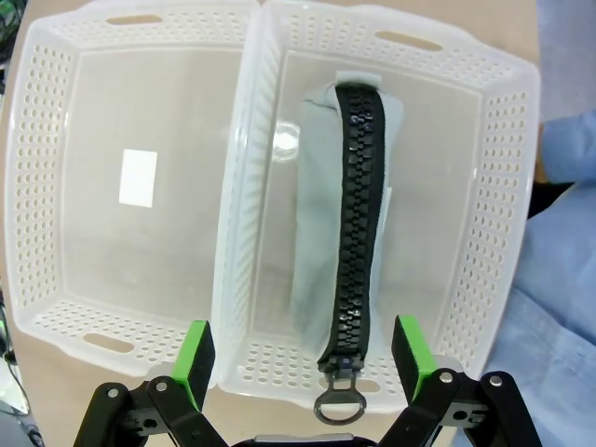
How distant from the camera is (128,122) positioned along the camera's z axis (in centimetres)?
27.5

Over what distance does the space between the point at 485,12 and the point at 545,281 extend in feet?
0.948

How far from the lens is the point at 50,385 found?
13.07 inches

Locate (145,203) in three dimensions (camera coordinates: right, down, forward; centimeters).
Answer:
(-13.9, -2.4, 28.8)

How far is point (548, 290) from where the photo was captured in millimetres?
289

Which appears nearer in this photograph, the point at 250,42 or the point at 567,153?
the point at 250,42

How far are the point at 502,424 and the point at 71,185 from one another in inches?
14.53

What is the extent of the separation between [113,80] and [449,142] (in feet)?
1.042

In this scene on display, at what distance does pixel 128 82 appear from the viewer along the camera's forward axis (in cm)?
26.8

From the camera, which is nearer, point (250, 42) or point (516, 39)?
point (250, 42)

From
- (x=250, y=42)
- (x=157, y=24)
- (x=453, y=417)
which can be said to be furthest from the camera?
(x=157, y=24)

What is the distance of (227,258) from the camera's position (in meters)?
0.223

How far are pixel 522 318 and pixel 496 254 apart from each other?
0.467ft

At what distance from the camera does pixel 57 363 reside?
325 millimetres

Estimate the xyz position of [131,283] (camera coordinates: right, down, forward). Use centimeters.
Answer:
(-16.2, 5.3, 30.1)

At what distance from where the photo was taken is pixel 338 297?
0.205 metres

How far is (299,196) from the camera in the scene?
0.926 feet
